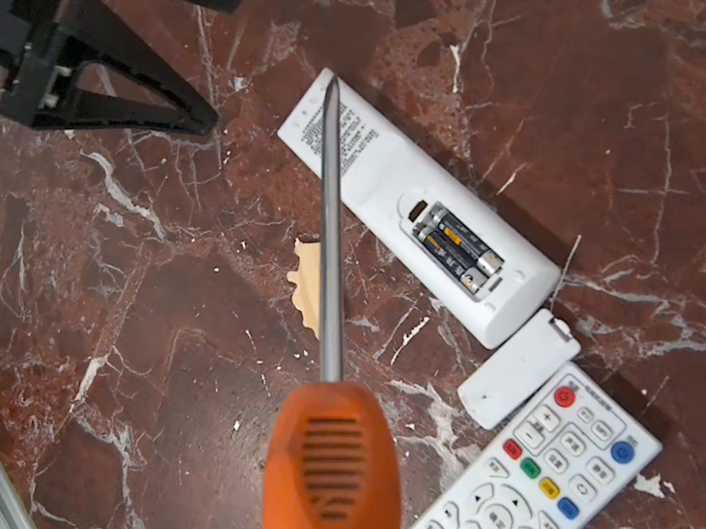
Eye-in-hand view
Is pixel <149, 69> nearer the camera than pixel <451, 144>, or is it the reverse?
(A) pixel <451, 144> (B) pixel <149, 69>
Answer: (B) pixel <149, 69>
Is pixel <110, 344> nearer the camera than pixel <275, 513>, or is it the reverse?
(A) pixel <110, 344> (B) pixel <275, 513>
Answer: (B) pixel <275, 513>
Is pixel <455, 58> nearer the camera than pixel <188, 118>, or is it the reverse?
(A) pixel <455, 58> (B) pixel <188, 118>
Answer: (B) pixel <188, 118>
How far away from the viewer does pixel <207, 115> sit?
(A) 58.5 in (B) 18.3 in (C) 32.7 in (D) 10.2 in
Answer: (D) 10.2 in
